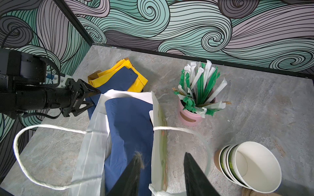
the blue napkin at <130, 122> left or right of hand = left
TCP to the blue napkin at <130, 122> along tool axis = 11.3 centimetres
